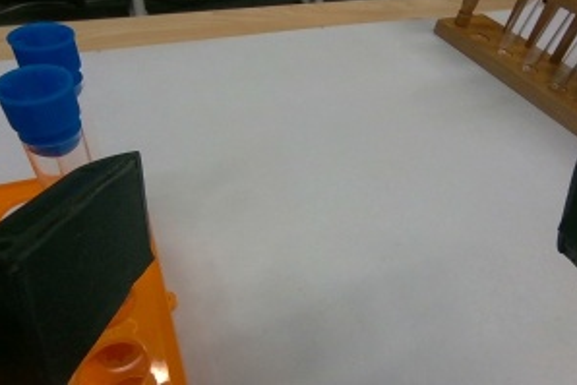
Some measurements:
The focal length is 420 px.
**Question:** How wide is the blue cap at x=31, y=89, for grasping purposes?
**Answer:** roughly 1.6 centimeters

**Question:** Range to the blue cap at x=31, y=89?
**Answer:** roughly 10.2 centimeters

